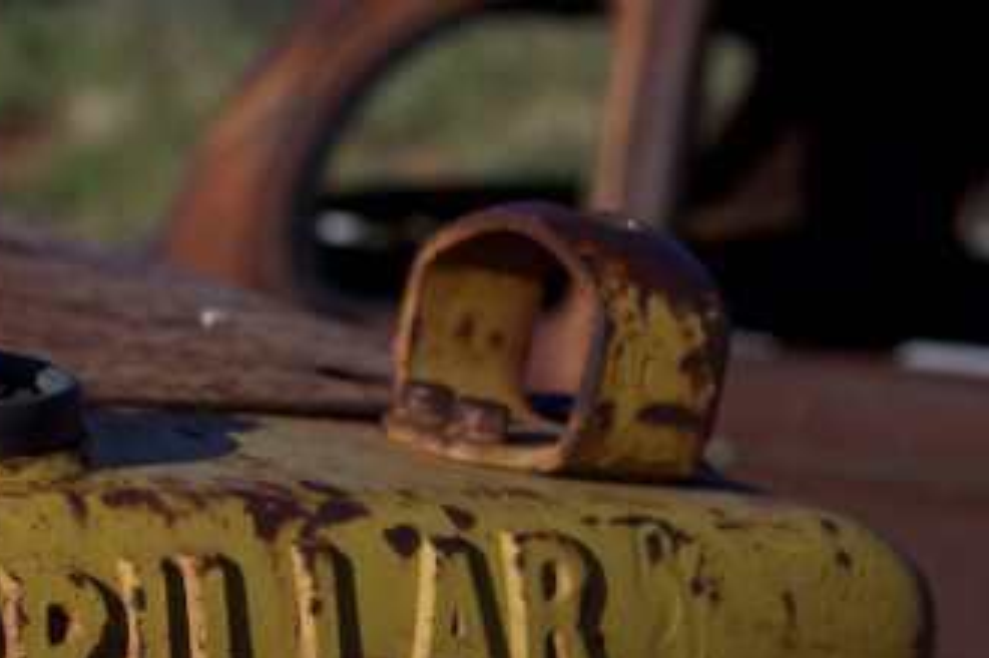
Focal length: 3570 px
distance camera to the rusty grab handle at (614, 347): 97.6 cm
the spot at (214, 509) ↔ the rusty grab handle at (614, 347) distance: 14.4 cm
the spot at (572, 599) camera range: 93.2 cm
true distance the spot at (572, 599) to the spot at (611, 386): 7.7 cm
